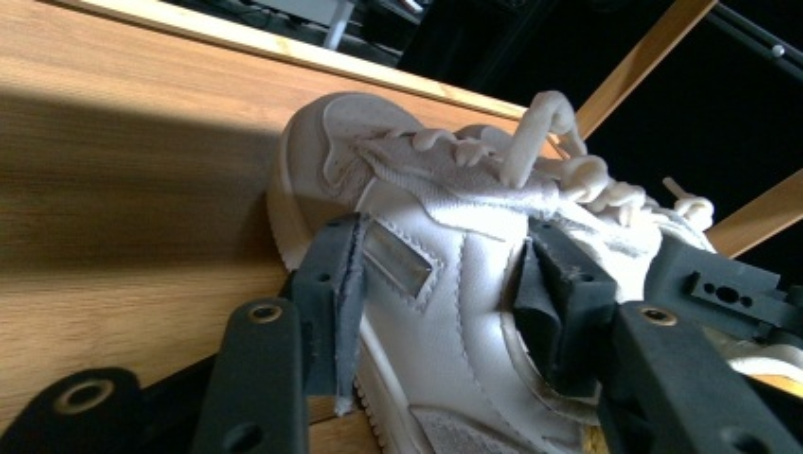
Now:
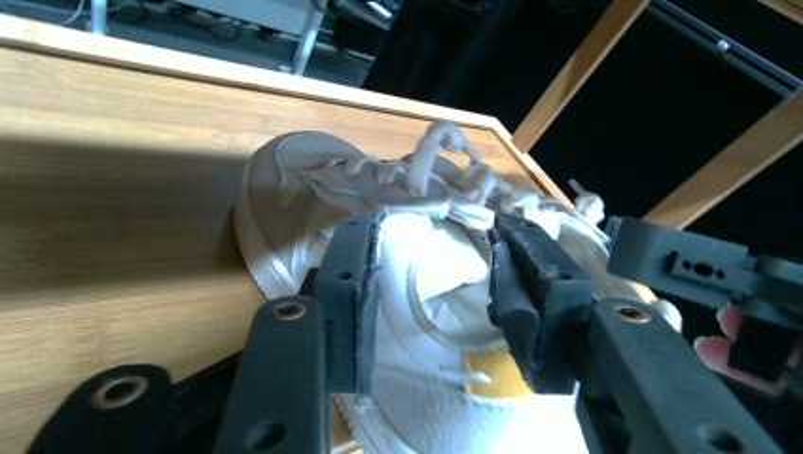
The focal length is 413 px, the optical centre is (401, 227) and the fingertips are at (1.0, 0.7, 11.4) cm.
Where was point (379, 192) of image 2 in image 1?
[459, 175]
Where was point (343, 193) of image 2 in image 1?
[410, 173]
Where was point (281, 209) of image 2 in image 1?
[328, 186]
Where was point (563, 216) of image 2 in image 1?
[661, 219]
